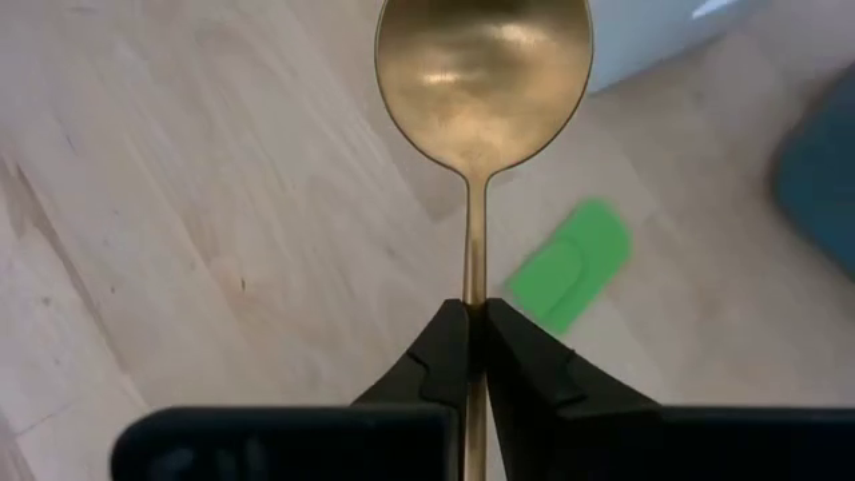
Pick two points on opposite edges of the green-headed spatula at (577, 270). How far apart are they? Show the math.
Real span ≈ 3.3 cm
Opposite edges: (545, 241), (600, 291)
Span in the image = √((600 − 545)² + (291 − 241)²) = 74 px
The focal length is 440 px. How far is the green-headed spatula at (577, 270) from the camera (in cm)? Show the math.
Distance = focal length × real span ÷ span in the image = 440 × 3.3 ÷ 74 = 19.6 cm
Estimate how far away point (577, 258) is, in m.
0.192
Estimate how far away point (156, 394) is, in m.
0.177
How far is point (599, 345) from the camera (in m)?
0.189
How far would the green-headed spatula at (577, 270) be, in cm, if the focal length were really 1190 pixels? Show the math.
Distance = focal length × real span ÷ span in the image = 1190 × 3.3 ÷ 74 = 53.1 cm
